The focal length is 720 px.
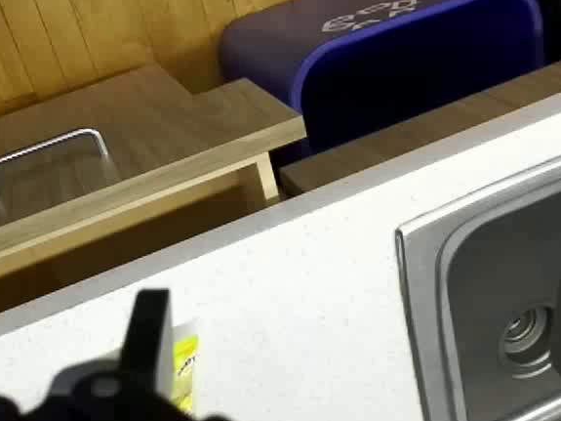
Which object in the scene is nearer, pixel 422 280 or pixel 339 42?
pixel 422 280

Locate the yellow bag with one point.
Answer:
[184,369]

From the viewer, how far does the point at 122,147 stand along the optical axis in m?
0.620

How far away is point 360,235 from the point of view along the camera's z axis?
621mm

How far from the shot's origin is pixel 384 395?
70.3 centimetres

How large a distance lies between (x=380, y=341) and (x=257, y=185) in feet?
0.612

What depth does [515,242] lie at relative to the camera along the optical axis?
0.774 metres

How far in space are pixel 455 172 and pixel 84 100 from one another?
2.261 feet

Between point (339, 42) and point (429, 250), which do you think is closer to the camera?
point (429, 250)

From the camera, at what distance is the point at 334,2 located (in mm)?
1166

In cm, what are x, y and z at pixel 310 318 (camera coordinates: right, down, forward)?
(2.6, 9.6, 63.5)

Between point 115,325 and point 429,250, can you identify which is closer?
point 115,325

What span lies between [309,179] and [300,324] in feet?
0.460

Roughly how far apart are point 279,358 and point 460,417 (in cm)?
23.3

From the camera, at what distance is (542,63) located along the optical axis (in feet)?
3.389

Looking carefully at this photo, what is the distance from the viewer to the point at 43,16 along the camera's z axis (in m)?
1.227

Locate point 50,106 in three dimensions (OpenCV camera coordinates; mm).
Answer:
(-372, -167, 1139)

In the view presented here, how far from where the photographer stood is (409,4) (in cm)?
97.3
